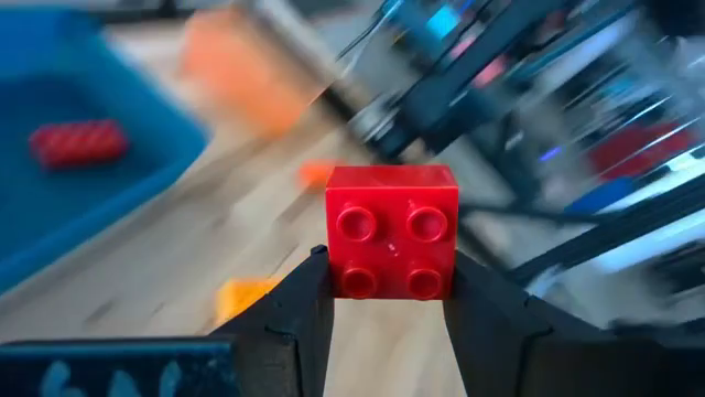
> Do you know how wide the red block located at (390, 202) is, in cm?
Around 3.1 cm
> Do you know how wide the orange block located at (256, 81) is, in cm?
Around 18.6 cm
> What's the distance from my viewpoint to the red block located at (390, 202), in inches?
Around 3.3 in
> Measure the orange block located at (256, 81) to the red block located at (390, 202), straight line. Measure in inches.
Around 17.5 in
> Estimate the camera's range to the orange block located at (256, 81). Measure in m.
Around 0.474 m
